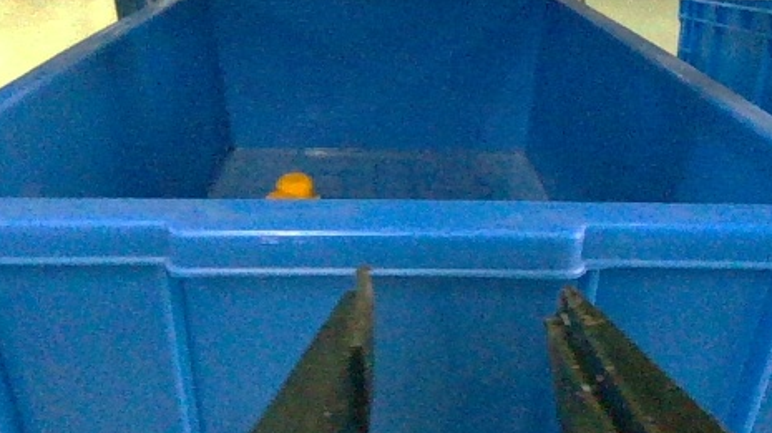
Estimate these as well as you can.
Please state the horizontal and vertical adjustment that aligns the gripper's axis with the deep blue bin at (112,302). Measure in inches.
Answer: Move the gripper 3.9 inches to the left and 2.9 inches down.
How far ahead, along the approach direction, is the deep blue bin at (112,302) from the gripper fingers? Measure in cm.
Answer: Approx. 8.6 centimetres.
